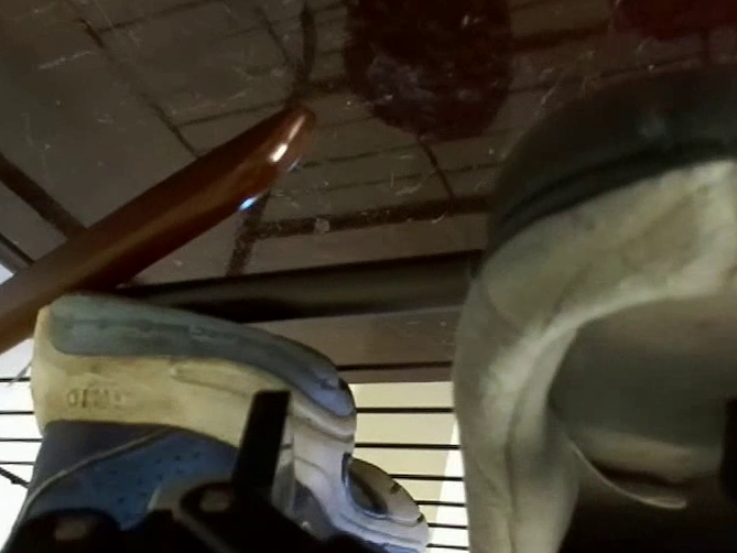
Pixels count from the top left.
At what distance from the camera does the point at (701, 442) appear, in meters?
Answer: 0.163
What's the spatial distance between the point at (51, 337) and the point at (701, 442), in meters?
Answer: 0.167
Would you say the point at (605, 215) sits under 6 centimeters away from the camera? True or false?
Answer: false
